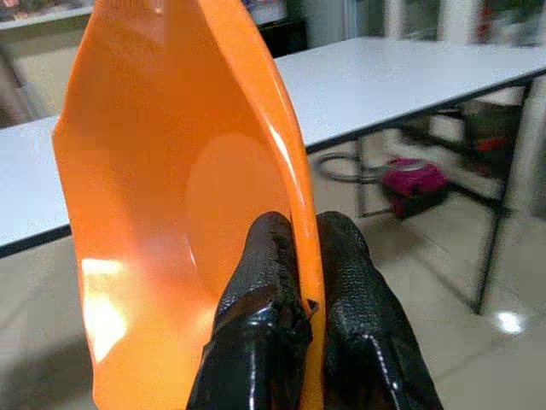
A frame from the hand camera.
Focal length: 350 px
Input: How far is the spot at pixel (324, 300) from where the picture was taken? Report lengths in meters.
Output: About 0.06 meters
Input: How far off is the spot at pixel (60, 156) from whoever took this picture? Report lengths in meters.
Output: About 0.19 meters
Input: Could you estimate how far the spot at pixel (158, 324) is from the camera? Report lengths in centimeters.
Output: About 19 centimeters
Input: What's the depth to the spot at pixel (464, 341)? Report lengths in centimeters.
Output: About 89 centimeters
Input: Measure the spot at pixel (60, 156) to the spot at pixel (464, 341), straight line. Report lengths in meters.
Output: About 1.01 meters
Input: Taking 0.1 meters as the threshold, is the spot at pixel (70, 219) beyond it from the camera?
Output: Yes
